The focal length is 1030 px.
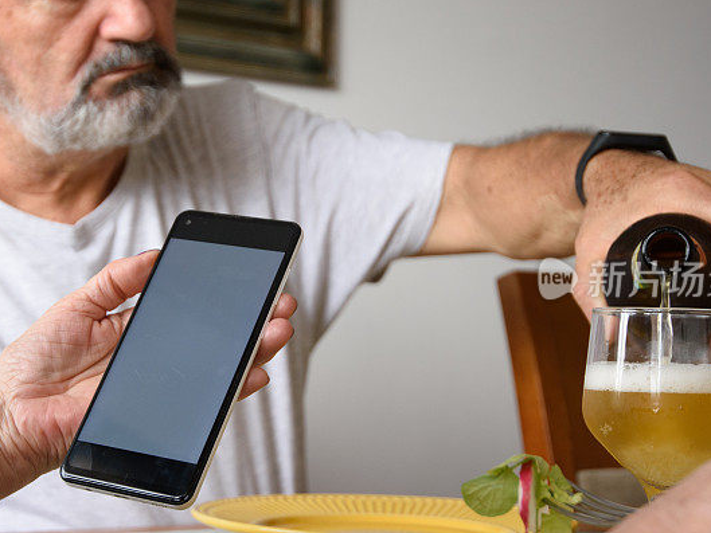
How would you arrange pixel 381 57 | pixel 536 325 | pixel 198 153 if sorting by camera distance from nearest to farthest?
1. pixel 536 325
2. pixel 198 153
3. pixel 381 57

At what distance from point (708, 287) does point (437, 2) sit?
1612mm

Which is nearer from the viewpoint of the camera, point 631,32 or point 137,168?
point 137,168

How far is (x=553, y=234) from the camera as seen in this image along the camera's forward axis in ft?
4.29

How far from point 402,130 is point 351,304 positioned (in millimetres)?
402

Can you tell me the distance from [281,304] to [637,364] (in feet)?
0.84

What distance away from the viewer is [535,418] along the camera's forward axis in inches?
46.3

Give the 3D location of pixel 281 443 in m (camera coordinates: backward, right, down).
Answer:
(-1.44, -0.10, 0.25)

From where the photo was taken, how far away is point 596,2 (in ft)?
8.50

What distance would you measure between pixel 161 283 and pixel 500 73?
1.75m

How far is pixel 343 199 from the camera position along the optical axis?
4.90ft

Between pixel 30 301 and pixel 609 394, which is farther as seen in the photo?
pixel 30 301

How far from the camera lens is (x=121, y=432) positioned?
0.71 meters

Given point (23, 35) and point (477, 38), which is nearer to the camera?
point (23, 35)

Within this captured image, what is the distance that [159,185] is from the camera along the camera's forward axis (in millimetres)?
1414

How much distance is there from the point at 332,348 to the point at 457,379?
351 mm

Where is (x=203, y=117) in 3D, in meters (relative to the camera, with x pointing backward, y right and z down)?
(-1.49, -0.22, -0.22)

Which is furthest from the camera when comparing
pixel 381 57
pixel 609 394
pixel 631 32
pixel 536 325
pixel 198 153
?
pixel 631 32

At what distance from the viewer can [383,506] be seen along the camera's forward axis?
868 millimetres

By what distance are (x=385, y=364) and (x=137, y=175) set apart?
92cm

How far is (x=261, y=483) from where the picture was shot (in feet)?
4.62

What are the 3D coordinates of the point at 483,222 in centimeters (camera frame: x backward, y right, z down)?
(-141, 17, -6)

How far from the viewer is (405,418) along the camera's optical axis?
2.20 m
